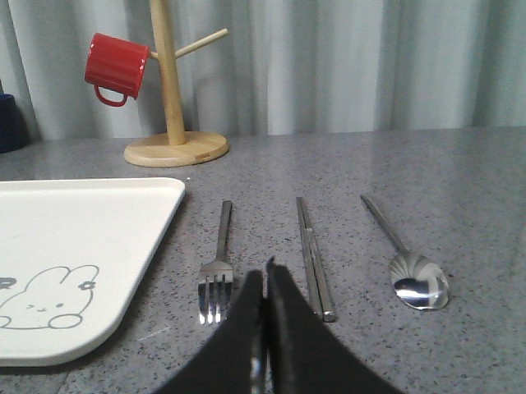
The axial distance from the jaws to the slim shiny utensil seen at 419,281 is 13.6 centimetres.
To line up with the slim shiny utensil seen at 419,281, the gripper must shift right.
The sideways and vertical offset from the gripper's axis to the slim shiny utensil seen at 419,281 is 10.2 centimetres right and 8.4 centimetres down.
